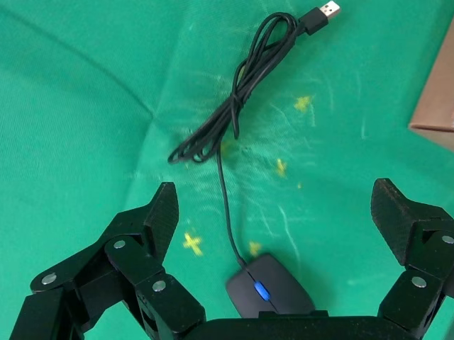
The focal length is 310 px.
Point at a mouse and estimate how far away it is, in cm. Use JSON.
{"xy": [264, 288], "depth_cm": 28.7}
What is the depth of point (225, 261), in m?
0.28
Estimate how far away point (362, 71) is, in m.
0.28
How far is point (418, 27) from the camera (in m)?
0.29
